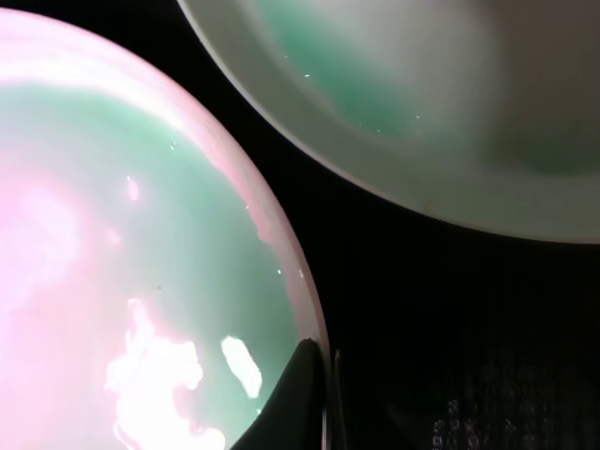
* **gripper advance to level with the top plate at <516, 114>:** 2.1 centimetres
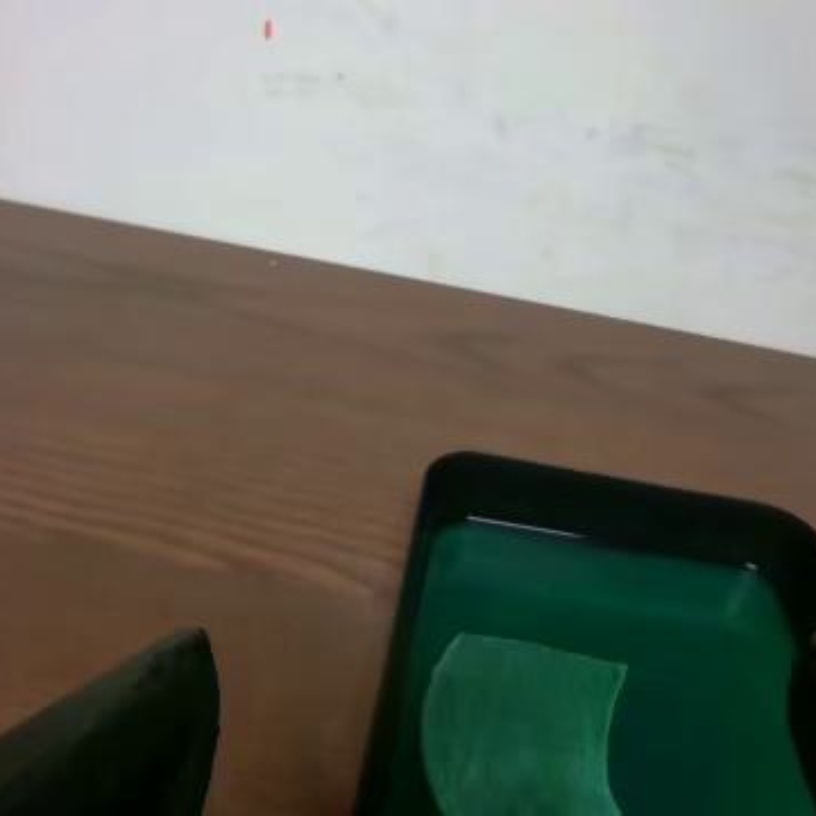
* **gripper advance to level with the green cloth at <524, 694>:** 11.1 centimetres
